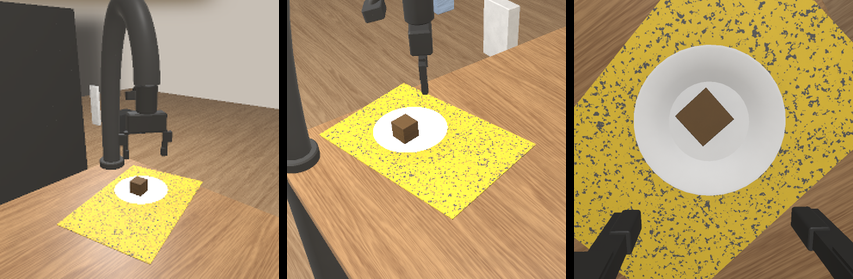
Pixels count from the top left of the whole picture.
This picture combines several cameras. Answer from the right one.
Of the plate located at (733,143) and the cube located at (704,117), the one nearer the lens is the cube.
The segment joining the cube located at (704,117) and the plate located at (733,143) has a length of 0.06m.
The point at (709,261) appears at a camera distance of 0.30m.
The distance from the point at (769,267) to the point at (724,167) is 0.15m.
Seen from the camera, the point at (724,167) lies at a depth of 0.27m.
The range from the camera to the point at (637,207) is 0.29m.
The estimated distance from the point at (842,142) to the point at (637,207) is 0.24m.
